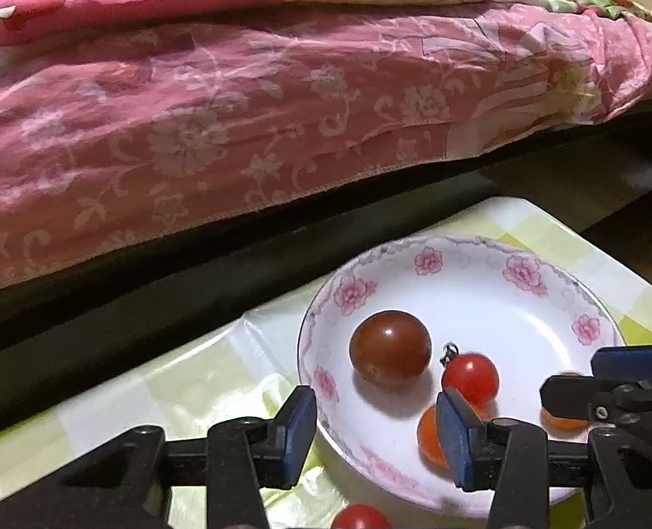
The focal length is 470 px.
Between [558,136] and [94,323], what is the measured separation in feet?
1.443

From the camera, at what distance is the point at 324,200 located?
0.301 metres

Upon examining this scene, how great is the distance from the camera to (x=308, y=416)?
0.131m

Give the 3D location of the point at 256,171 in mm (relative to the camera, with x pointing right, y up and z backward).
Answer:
(-42, 55, -273)

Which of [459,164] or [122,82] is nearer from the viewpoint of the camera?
[122,82]

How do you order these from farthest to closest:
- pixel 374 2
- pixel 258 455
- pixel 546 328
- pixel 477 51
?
1. pixel 477 51
2. pixel 374 2
3. pixel 546 328
4. pixel 258 455

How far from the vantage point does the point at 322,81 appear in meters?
0.266

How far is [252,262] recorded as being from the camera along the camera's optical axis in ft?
0.931

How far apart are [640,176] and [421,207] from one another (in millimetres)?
500

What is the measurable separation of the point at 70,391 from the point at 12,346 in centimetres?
4.8

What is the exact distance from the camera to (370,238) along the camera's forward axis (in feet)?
1.078

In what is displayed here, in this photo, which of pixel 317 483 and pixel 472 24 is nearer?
pixel 317 483

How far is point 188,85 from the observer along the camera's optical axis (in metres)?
0.234

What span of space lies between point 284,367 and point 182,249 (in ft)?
0.297

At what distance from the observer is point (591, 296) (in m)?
0.255

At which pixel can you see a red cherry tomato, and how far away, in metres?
[471,377], 0.222 metres

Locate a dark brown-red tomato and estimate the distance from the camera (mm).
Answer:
(391, 348), 229 mm

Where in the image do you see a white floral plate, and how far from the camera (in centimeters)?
(524, 306), 28.2 centimeters

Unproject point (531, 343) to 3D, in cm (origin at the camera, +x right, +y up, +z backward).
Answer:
(12.5, -4.8, -26.5)

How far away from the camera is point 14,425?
8.83 inches
